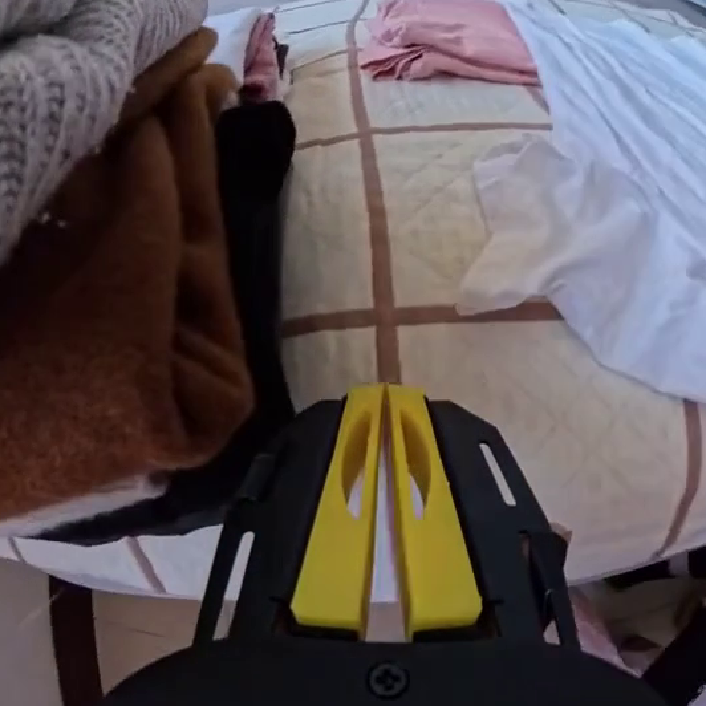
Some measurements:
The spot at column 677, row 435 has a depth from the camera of 17.2 cm.
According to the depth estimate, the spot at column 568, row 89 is 29.2 cm from the camera.
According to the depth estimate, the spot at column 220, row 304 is 12.2 cm from the camera.
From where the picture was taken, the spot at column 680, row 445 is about 17.2 cm away.
